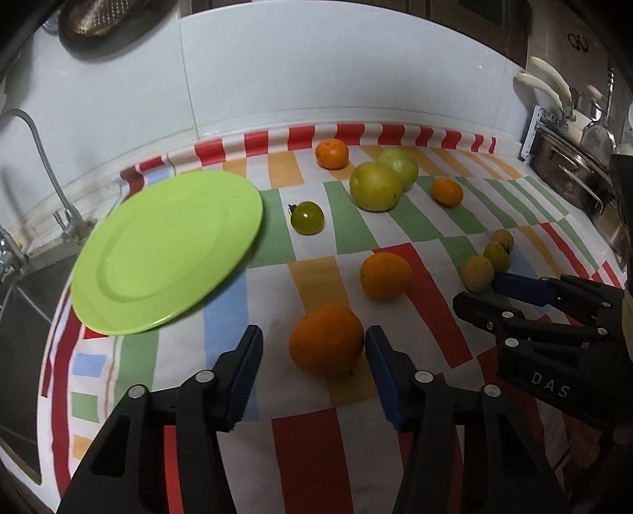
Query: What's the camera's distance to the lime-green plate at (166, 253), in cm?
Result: Depth: 19.3 centimetres.
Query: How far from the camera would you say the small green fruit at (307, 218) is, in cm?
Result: Estimated at 19.5 centimetres.
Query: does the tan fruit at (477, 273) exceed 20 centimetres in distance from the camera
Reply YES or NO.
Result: NO
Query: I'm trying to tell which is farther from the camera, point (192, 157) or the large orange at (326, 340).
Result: Probably point (192, 157).
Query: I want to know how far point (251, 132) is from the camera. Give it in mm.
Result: Its depth is about 299 millimetres.
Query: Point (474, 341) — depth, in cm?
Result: Point (474, 341) sits about 13.7 centimetres away.
